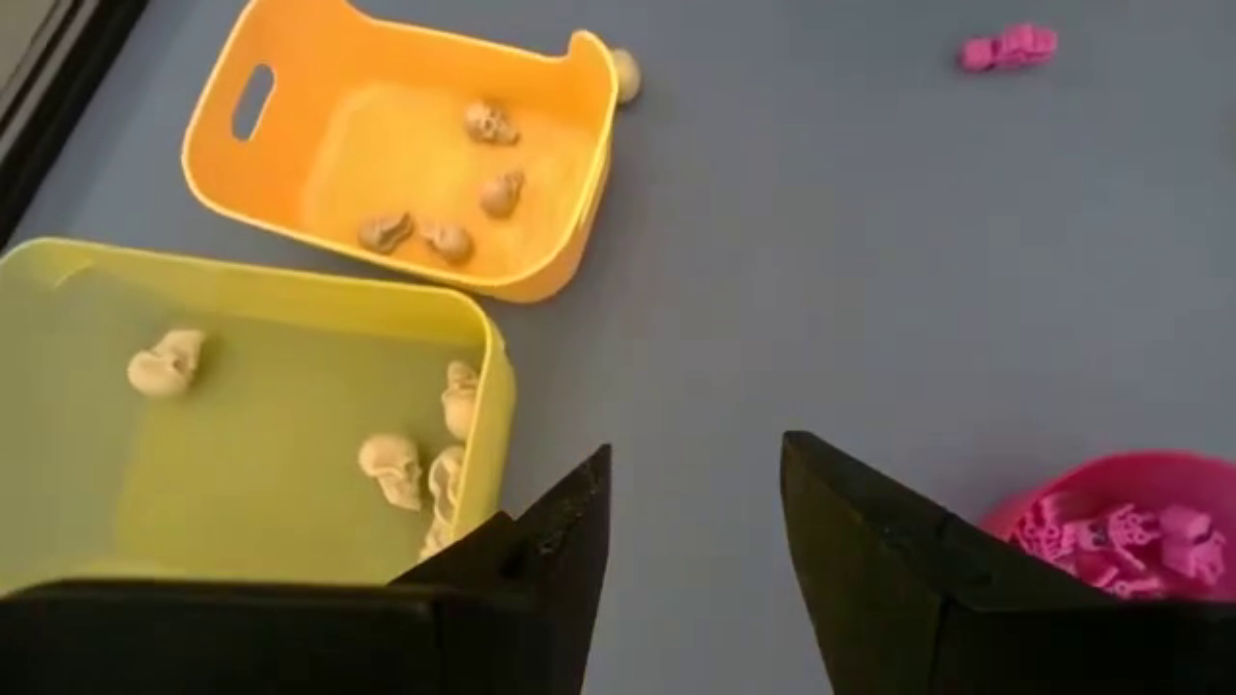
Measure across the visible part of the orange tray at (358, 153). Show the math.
Actual size ≈ 15.8 cm
Edges: (213, 73), (604, 181)
Size in the image = √((604 − 213)² + (181 − 73)²) = 406 px
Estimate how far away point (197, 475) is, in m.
0.269
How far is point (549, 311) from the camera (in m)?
0.272
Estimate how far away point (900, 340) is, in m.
0.258
